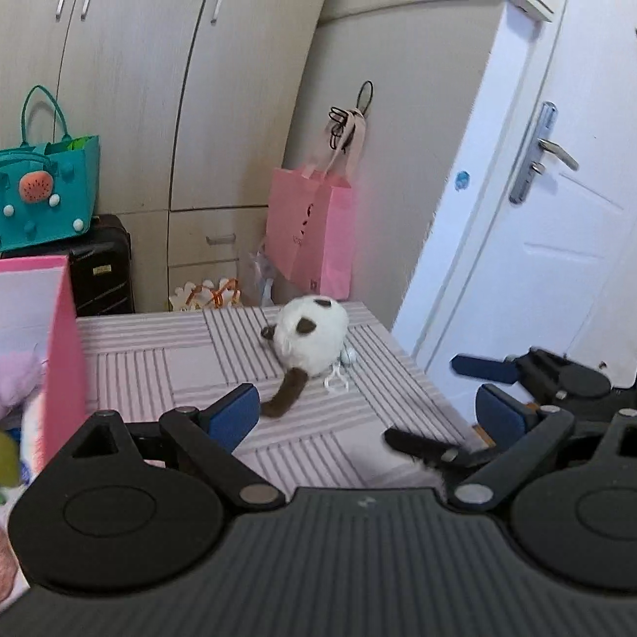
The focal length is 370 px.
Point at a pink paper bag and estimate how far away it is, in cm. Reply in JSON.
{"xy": [311, 215], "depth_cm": 80.0}
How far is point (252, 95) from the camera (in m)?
0.874
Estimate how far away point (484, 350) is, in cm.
94.1
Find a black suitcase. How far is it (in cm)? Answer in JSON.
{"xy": [99, 255], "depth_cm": 65.9}
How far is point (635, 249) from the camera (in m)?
1.055
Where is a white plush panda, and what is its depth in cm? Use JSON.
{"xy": [308, 332], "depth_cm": 33.3}
